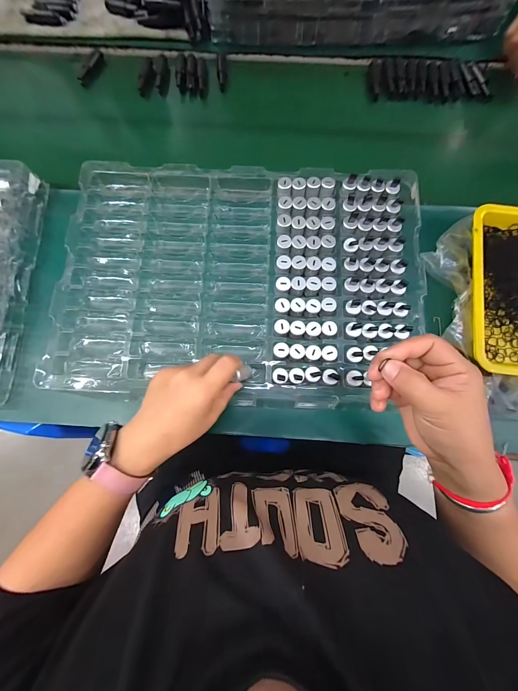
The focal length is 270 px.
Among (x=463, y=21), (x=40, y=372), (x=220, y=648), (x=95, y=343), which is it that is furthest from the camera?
(x=463, y=21)

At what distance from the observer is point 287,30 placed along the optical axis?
1.518 ft

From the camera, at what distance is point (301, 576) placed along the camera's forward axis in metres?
0.177

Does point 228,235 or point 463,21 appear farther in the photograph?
point 463,21

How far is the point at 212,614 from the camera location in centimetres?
16.3

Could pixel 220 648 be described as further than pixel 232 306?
No

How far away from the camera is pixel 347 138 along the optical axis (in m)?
0.554

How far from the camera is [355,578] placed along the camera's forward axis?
0.182m

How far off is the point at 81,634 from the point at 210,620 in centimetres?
8.4

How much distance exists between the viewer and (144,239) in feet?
1.276

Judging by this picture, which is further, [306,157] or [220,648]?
[306,157]

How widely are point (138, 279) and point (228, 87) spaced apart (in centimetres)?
39.5

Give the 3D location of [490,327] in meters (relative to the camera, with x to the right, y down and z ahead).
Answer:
(0.297, -0.023, 0.347)

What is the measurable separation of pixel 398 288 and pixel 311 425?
0.212 m

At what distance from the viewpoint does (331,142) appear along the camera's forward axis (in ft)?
1.855

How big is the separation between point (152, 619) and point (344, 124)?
0.747 m

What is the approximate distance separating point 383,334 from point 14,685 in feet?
1.332

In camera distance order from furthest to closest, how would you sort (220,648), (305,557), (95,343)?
(95,343), (305,557), (220,648)

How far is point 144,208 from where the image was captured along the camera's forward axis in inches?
15.48

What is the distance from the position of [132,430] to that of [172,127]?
1.774 ft

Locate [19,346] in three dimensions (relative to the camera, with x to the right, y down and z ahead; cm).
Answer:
(-32.3, 0.2, 36.5)

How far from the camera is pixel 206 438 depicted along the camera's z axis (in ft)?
1.783

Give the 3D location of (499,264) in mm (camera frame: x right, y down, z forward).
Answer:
(310, -104, 349)
